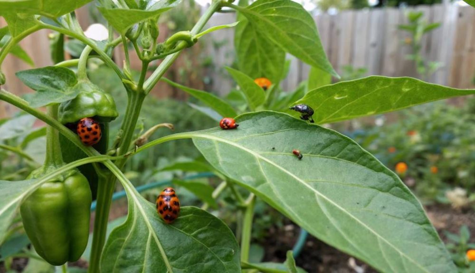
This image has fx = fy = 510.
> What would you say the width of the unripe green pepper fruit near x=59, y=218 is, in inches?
1.1in
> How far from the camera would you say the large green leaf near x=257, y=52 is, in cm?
30.5cm
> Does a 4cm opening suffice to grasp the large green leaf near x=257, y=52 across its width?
Yes
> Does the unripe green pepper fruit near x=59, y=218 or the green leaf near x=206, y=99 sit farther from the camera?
The green leaf
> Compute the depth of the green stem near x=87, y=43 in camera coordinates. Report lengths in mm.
207mm
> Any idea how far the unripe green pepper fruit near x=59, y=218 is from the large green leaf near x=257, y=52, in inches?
6.1in
